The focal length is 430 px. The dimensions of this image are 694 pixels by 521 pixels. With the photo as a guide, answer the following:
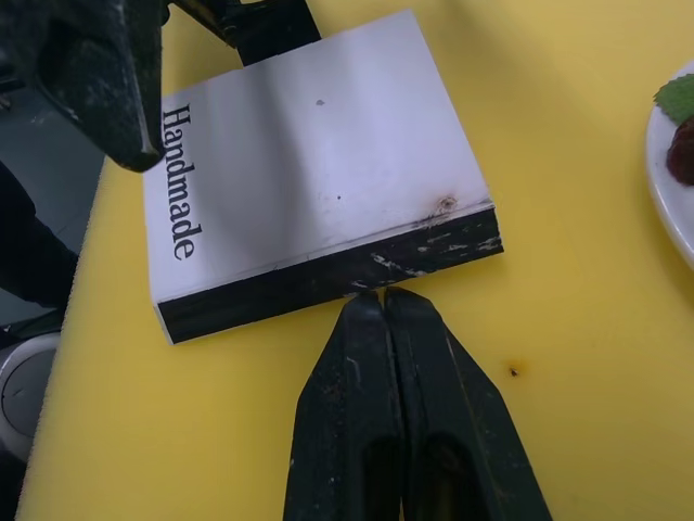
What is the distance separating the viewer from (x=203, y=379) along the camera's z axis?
0.098m

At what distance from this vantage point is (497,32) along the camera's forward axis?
0.145 m

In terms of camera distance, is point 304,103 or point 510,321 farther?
point 304,103

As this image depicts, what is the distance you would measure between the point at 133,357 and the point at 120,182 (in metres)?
0.060

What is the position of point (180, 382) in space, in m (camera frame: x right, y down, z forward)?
(-0.039, 0.030, 0.099)

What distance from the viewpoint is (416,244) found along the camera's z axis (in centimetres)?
9.9

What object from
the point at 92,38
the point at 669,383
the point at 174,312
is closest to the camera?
the point at 92,38

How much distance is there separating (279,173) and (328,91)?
0.099 ft

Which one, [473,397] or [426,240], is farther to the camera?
[426,240]

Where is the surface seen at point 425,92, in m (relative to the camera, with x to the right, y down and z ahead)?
(0.022, -0.046, 0.118)

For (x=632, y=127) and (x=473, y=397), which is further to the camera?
(x=632, y=127)

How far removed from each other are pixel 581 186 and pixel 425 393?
77mm

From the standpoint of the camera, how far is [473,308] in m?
0.096

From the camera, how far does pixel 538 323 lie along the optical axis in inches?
3.66

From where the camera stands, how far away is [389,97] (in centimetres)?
11.9

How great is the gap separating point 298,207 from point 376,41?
0.205ft

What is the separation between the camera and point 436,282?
0.100 meters

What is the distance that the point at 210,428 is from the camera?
92 mm

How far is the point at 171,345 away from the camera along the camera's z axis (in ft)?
0.340

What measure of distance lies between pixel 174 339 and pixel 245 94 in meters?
0.074

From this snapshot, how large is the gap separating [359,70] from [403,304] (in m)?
0.076

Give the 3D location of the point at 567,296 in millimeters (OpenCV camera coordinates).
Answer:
(50, 9, 95)

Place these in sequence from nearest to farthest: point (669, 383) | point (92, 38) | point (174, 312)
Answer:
point (92, 38) < point (669, 383) < point (174, 312)
